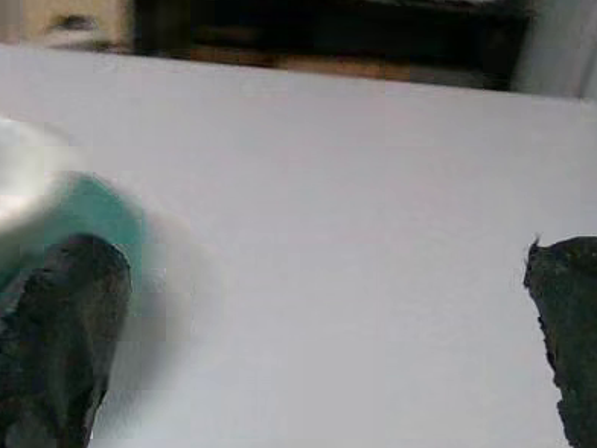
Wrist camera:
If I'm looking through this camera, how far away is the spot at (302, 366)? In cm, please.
Approximately 26.4 centimetres.
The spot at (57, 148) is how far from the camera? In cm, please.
Approximately 28.5 centimetres.
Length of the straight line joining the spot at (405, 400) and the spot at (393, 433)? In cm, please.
Approximately 2.0 centimetres.
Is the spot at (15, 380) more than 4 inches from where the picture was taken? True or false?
False.
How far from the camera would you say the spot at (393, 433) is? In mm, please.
Approximately 237 millimetres.
